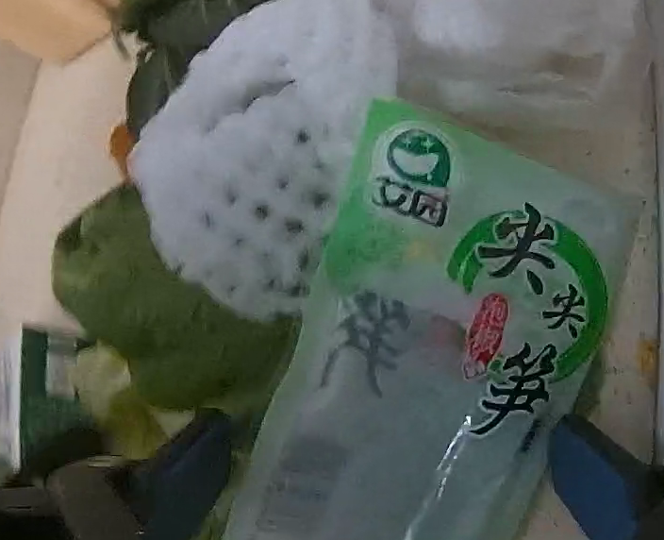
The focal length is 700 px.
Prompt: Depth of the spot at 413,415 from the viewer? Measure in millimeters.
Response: Around 139 millimeters.

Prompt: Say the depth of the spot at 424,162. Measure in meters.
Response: Somewhere near 0.135 meters.

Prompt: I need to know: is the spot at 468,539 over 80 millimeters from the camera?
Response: Yes.

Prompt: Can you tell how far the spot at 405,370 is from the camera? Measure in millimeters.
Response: The camera is 137 millimeters from the spot at 405,370.

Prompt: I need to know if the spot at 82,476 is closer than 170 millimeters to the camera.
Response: Yes.

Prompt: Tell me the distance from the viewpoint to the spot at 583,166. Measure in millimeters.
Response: 164 millimeters from the camera.

